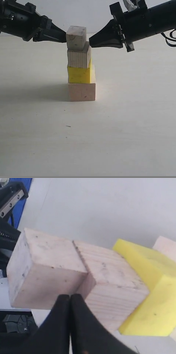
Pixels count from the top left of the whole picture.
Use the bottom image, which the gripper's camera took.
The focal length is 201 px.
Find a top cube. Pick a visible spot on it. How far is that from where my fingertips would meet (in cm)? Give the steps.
Where the fingertips would meet: pixel (70, 309), depth ≈ 12.0 cm
Top cube: pixel (45, 270), depth ≈ 12.2 cm
Ahead = object depth - fingertip depth = 12.2 - 12.0 = 0.2 cm
Right of the fingertips ≈ -1.5 cm
Down from the fingertips ≈ -2.3 cm
Total distance = √(ahead² + right² + down²) = √(0.2² + (-1.5)² + (-2.3)²) = 2.8 cm
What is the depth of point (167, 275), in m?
0.15
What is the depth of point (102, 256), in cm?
16.3
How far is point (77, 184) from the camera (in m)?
0.60
